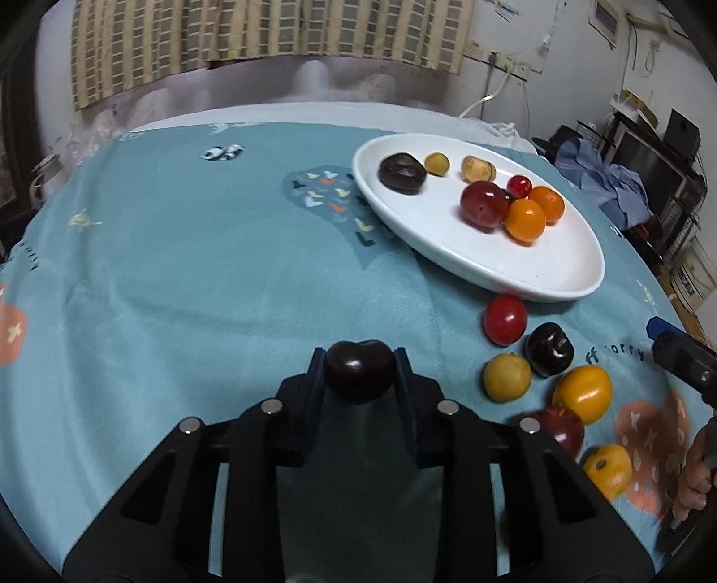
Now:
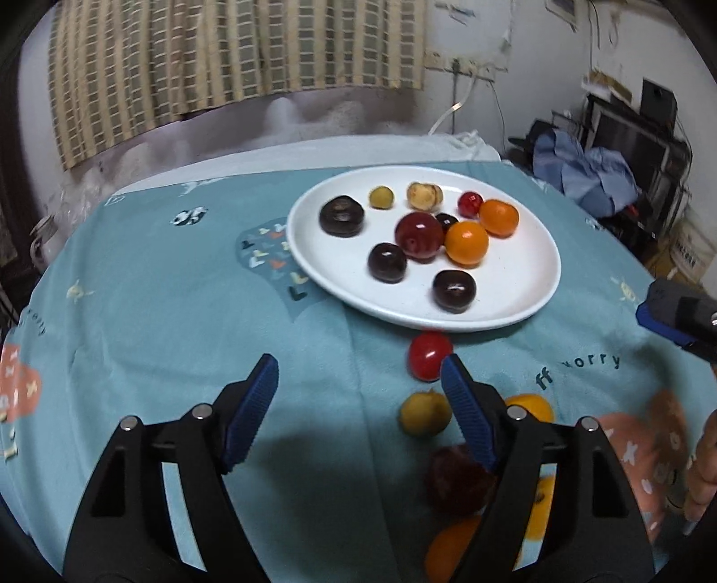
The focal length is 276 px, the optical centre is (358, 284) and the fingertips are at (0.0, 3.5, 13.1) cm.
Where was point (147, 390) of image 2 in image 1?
[168, 337]
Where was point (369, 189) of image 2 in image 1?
[426, 152]
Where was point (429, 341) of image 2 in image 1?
[509, 305]
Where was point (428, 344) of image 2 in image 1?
[508, 307]
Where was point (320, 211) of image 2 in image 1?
[380, 164]
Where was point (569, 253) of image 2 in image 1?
[605, 250]
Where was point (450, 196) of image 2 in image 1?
[500, 177]
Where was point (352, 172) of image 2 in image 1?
[408, 134]
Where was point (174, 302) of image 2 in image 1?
[207, 237]
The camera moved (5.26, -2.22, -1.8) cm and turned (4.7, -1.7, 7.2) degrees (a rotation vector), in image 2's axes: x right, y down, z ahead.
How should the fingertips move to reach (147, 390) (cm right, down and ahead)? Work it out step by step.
In image 1: (168, 337)
Lens distortion: too large to triangulate
Depth by eye: about 14.2 cm
Right of the camera: about -15.0 cm
Down from the camera: about 7.5 cm
From the fingertips = (right, down, depth) - fingertips = (-15.0, 7.5, 14.2) - (0.0, 3.5, 13.1) = (-15.0, 4.0, 1.1) cm
Between the fingers? no
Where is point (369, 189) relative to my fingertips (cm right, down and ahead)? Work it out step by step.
In image 1: (426, 152)
Lens distortion: too large to triangulate
Depth by eye: about 31.5 cm
Right of the camera: about 1.2 cm
Down from the camera: about -11.4 cm
From the fingertips = (right, down, depth) - fingertips = (1.2, -11.4, 31.5) - (0.0, 3.5, 13.1) = (1.2, -14.9, 18.4) cm
Between the fingers? no
